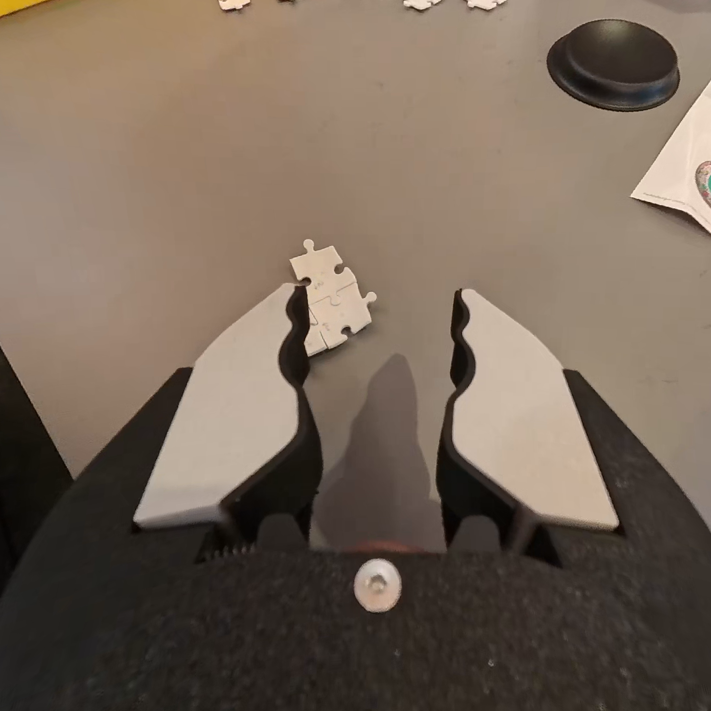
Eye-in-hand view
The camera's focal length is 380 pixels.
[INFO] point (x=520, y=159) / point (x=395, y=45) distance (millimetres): 141
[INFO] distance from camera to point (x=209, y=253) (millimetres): 216
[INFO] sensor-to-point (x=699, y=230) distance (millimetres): 197
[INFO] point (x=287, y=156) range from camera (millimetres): 237
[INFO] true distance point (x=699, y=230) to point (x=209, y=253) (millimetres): 279
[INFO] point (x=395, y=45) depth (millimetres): 267
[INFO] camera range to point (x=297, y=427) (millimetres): 78
